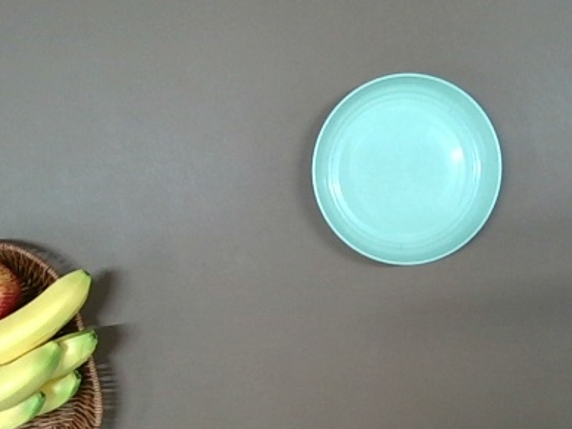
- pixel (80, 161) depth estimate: 64 cm
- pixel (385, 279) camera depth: 63 cm
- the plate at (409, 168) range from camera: 62 cm
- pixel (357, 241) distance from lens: 61 cm
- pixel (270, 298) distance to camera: 64 cm
